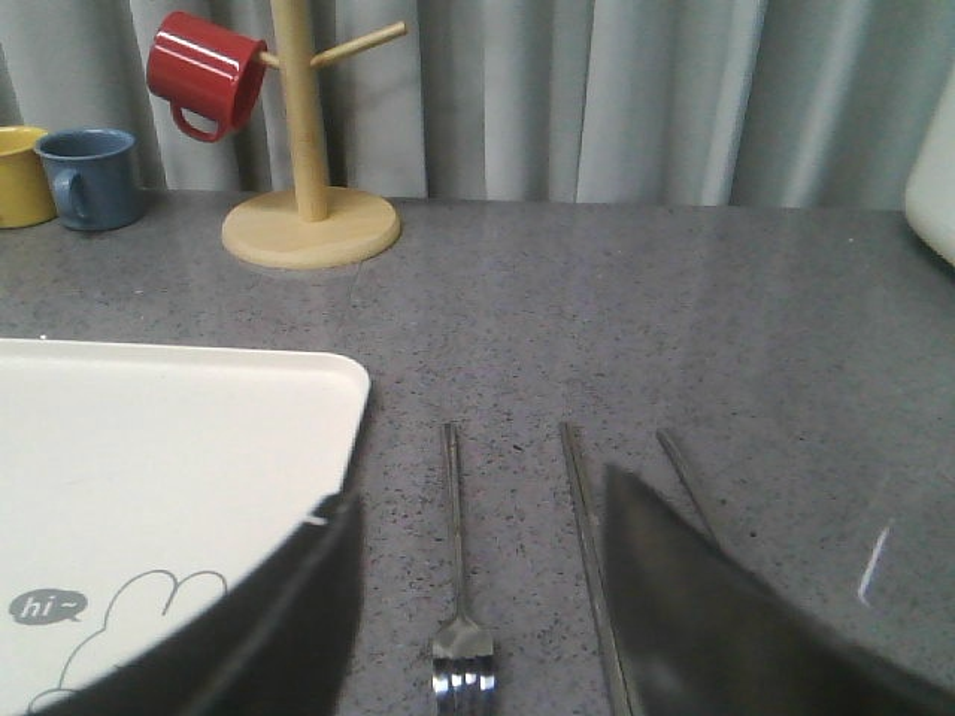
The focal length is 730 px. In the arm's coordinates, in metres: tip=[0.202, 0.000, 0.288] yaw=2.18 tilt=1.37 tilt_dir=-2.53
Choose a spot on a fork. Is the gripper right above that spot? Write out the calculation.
Fork: pixel (463, 645)
Going straight down, the gripper lands: below the image
Gap right in the image: about -0.013 m
Gap up in the image: about 0.107 m
Image right, in the arm's axes = (cos(yaw), sin(yaw)) = (cos(2.18), sin(2.18)) = (-0.572, 0.820)
Image up, in the arm's axes = (-sin(yaw), cos(yaw)) = (-0.820, -0.572)
Move = gap right * image right + gap up * image up = -0.013 * (-0.572, 0.820) + 0.107 * (-0.820, -0.572) = (-0.080, -0.072) m
Goal = tip + move = (0.202, 0.000) + (-0.080, -0.072) = (0.122, -0.072) m
Distance to move = sqrt((-0.080)^2 + (-0.072)^2) = 0.108 m
Lined up (within 0.02 m)? 0.108 >= 0.02, so no
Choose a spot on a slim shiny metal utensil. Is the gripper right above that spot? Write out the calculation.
Slim shiny metal utensil: pixel (618, 692)
Going straight down, the gripper lands: below the image
Gap right in the image: about 0.047 m
Gap up in the image: about 0.089 m
Image right, in the arm's axes = (cos(yaw), sin(yaw)) = (cos(2.18), sin(2.18)) = (-0.572, 0.820)
Image up, in the arm's axes = (-sin(yaw), cos(yaw)) = (-0.820, -0.572)
Move = gap right * image right + gap up * image up = 0.047 * (-0.572, 0.820) + 0.089 * (-0.820, -0.572) = (-0.100, -0.012) m
Goal = tip + move = (0.202, 0.000) + (-0.100, -0.012) = (0.102, -0.012) m
Distance to move = sqrt((-0.100)^2 + (-0.012)^2) = 0.101 m
Lined up (within 0.02 m)? 0.101 >= 0.02, so no
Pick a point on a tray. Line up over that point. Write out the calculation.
Tray: pixel (160, 466)
Going straight down, the gripper lands: below the image
Gap right in the image: about -0.172 m
Gap up in the image: about 0.209 m
Image right, in the arm's axes = (cos(yaw), sin(yaw)) = (cos(2.18), sin(2.18)) = (-0.572, 0.820)
Image up, in the arm's axes = (-sin(yaw), cos(yaw)) = (-0.820, -0.572)
Move = gap right * image right + gap up * image up = -0.172 * (-0.572, 0.820) + 0.209 * (-0.820, -0.572) = (-0.073, -0.261) m
Goal = tip + move = (0.202, 0.000) + (-0.073, -0.261) = (0.129, -0.261) m
Distance to move = sqrt((-0.073)^2 + (-0.261)^2) = 0.271 m
Lined up before moving (within 0.02 m)? 0.271 >= 0.02, so no
